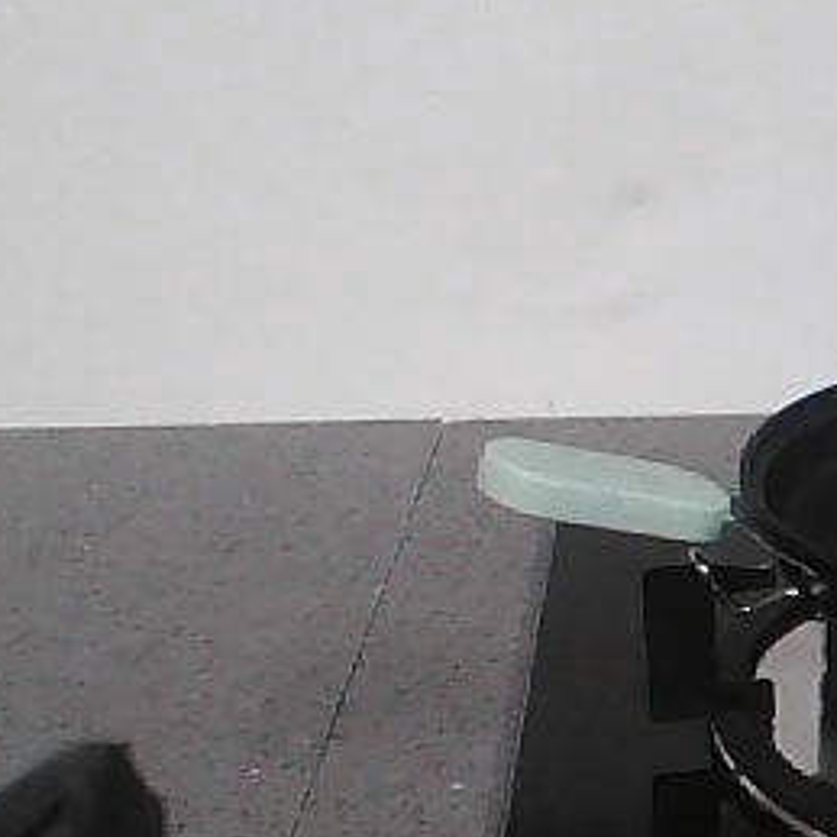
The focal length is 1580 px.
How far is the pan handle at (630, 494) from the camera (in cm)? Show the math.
Real size ≈ 6.5 cm
Endpoints: (478, 469), (730, 511)
Size in the image = sqrt((730 - 478)^2 + (511 - 469)^2) = 255 px
Distance = focal length * real size / size in the image = 1580 * 6.5 / 255 = 40.3 cm
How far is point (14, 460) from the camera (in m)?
0.71
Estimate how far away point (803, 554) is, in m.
0.40
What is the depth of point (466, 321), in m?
0.72
